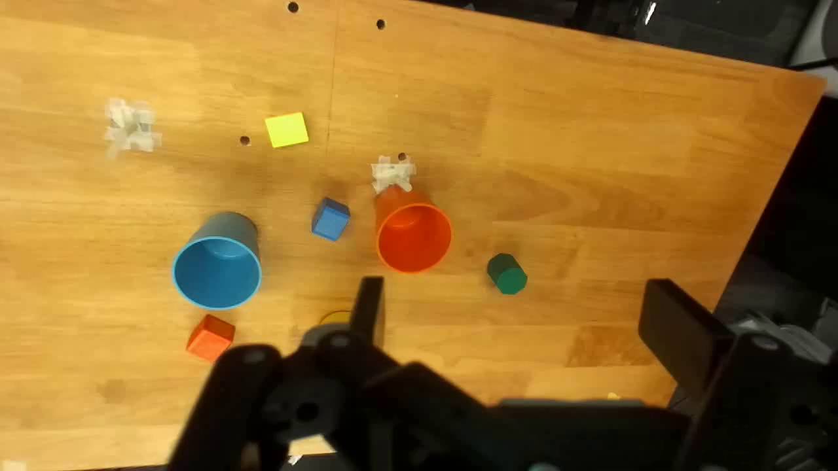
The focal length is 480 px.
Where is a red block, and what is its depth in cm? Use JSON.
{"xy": [211, 339], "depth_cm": 53.5}
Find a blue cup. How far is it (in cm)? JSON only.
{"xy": [217, 269], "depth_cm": 49.8}
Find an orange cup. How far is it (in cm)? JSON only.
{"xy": [411, 223], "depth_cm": 55.2}
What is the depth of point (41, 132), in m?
0.435
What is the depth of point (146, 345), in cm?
55.4
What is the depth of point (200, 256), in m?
0.489
